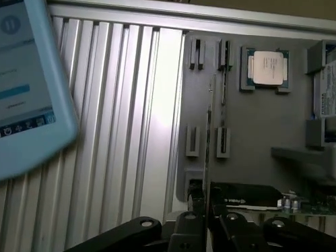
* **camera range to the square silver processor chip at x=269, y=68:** 31.7 centimeters.
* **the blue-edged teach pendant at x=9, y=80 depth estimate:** 30.9 centimeters.
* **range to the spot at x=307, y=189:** 31.2 centimeters.
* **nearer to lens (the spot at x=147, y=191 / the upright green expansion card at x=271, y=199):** The upright green expansion card at x=271, y=199.
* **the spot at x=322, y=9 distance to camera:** 121.1 centimeters.
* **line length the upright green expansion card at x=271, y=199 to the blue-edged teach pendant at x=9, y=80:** 31.3 centimeters.
